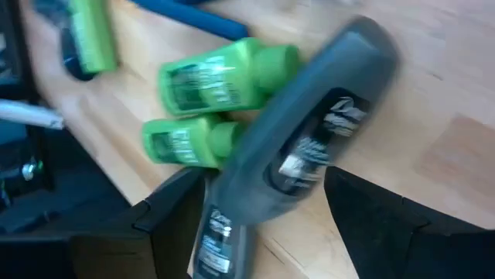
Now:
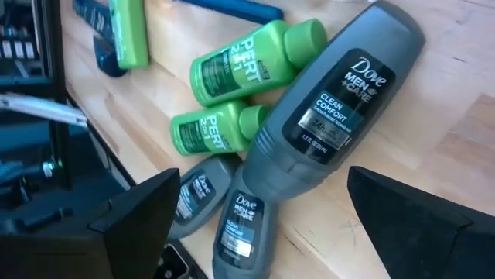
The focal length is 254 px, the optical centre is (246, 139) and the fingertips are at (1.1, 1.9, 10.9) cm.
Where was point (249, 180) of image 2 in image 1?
[224, 199]
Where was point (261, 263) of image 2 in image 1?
[241, 277]
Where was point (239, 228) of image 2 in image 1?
[216, 243]
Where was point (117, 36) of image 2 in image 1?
[80, 37]
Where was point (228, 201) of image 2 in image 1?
[205, 215]
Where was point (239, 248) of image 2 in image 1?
[217, 264]
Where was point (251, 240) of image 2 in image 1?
[229, 256]
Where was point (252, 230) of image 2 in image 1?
[229, 246]
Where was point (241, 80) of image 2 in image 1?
[210, 100]
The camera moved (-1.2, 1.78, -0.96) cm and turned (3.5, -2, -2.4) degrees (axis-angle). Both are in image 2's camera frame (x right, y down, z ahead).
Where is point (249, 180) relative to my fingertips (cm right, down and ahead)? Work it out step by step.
Same point in image 1: (224, 199)
Lens distortion: small
Without the rotation = (224, 199) rotated by (-3.5, 2, 2.4) degrees = (230, 215)
Parallax in y = 215 - 180 = 35 px
Pixels from centre = 215 - 139 = 76 px
Depth = (focal length * move down - pixels from centre * move ahead) / parallax = (254 * 1.78 - 76 * (-0.96)) / 35 = (452.12 - (-72.96)) / 35 = 525.08 / 35 = 15.0 cm
Right of the camera = (x - centre x) * depth / focal length = (249 - 246) * 15.0 / 254 = 0.2 cm
Down from the camera = (y - centre y) * depth / focal length = (180 - 139) * 15.0 / 254 = 2.4 cm
Offset = (right, down, depth) - fingertips = (0.2, 2.4, 15.0) - (1.1, 1.9, 10.9) = (-0.9, 0.5, 4.1) cm
Would closing now pinch that exact spot? no
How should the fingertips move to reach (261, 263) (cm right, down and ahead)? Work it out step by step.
Same point in image 1: (241, 277)
Lens distortion: small
Without the rotation = (241, 277) rotated by (-3.5, 2, 2.4) degrees = (244, 298)
Parallax in y = 298 - 263 = 35 px
Pixels from centre = 298 - 139 = 159 px
Depth = (focal length * move down - pixels from centre * move ahead) / parallax = (254 * 1.78 - 159 * (-0.96)) / 35 = (452.12 - (-152.64)) / 35 = 604.76 / 35 = 17.3 cm
Right of the camera = (x - centre x) * depth / focal length = (261 - 246) * 17.3 / 254 = 1.0 cm
Down from the camera = (y - centre y) * depth / focal length = (263 - 139) * 17.3 / 254 = 8.4 cm
Offset = (right, down, depth) - fingertips = (1.0, 8.4, 17.3) - (1.1, 1.9, 10.9) = (-0.1, 6.5, 6.4) cm
Would closing now pinch that exact spot? no
